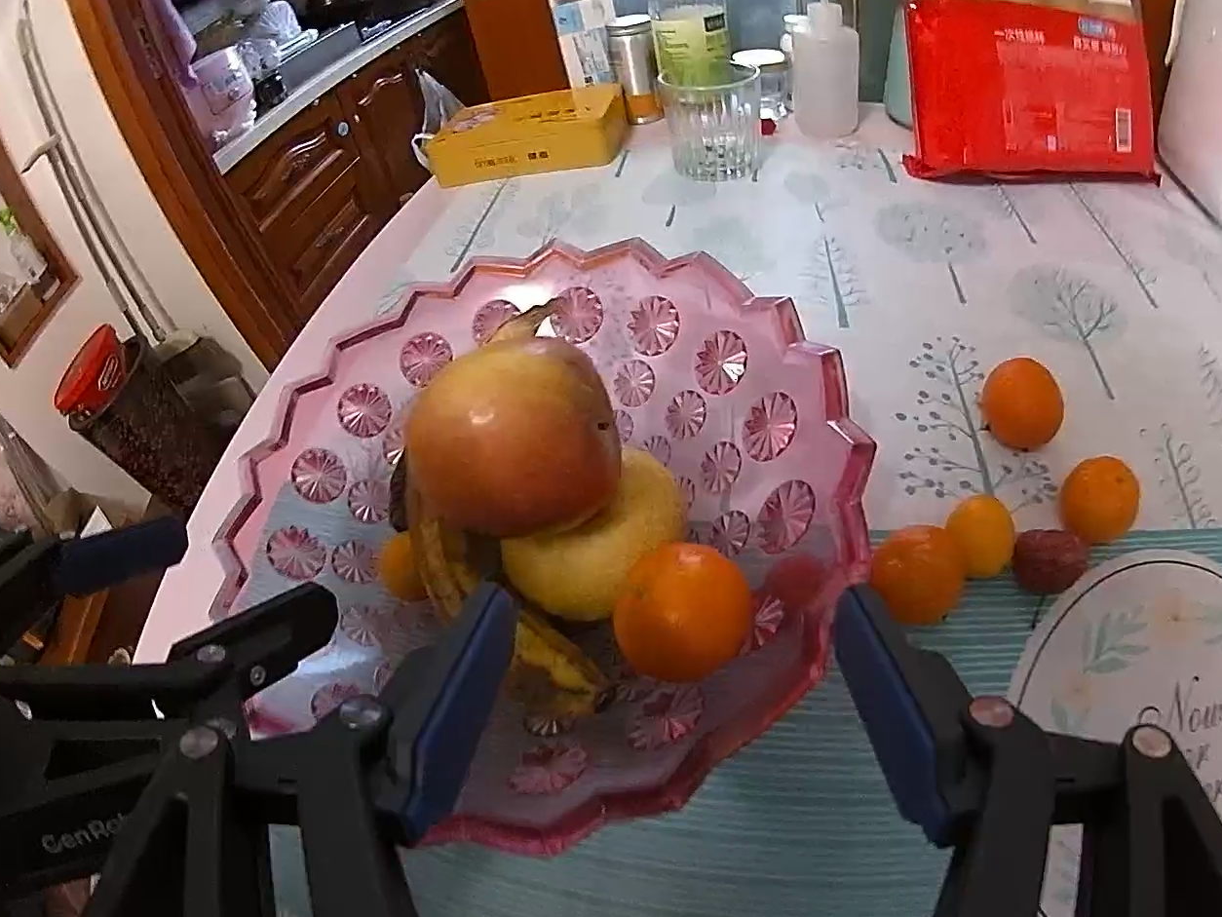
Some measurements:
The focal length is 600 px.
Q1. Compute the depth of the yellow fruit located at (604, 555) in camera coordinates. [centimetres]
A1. 19.8

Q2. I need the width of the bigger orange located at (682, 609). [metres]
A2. 0.042

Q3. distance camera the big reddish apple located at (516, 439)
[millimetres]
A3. 157

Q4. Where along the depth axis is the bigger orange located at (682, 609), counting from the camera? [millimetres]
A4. 172

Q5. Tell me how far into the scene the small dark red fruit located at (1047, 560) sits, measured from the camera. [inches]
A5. 8.1

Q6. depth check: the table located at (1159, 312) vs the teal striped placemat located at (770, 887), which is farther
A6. table

